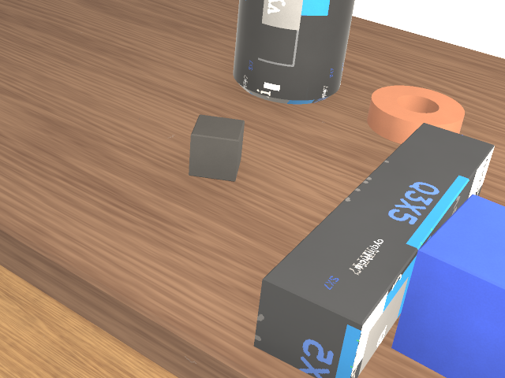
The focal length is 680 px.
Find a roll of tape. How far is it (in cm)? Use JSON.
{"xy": [406, 121], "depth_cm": 48.7}
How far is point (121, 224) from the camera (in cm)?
37.8
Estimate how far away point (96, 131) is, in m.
0.470
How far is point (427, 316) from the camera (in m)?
0.294
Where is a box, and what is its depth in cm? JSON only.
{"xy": [366, 256], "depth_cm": 30.6}
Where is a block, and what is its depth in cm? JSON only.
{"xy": [216, 147], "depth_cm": 41.7}
